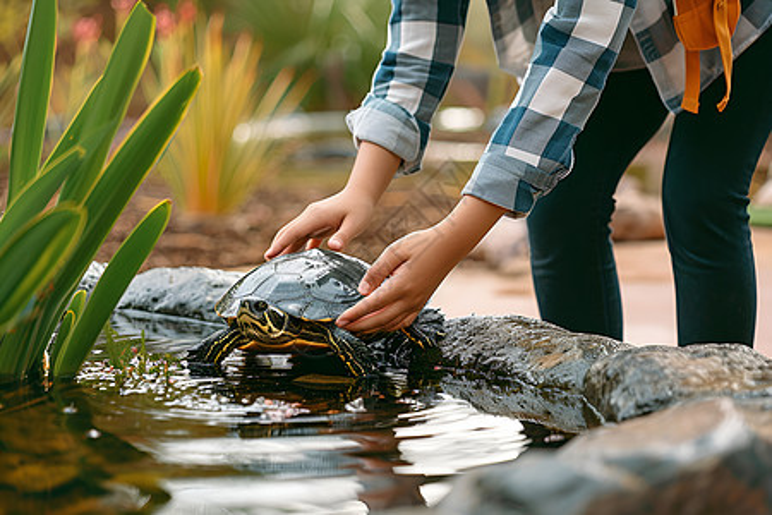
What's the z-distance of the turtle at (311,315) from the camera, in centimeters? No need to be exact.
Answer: 212
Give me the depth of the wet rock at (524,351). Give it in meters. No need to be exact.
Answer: 2.09
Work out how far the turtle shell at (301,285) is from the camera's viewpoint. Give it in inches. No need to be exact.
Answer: 85
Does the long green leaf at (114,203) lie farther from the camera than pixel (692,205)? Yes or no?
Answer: no
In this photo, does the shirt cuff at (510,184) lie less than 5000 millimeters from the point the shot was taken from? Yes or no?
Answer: yes
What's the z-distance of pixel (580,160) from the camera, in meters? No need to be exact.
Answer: 2.34
